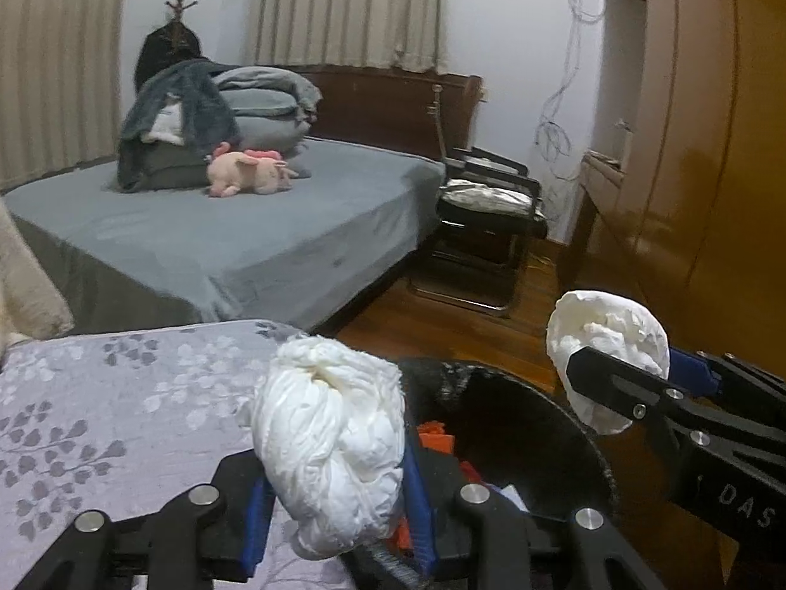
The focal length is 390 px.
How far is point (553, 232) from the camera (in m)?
2.149
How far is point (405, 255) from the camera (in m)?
1.702
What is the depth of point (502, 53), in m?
1.803
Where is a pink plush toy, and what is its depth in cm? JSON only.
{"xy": [234, 173], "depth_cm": 124.3}
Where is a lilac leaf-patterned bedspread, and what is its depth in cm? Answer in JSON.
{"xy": [117, 422], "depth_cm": 38.4}
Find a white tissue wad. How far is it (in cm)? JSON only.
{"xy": [329, 405], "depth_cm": 9.5}
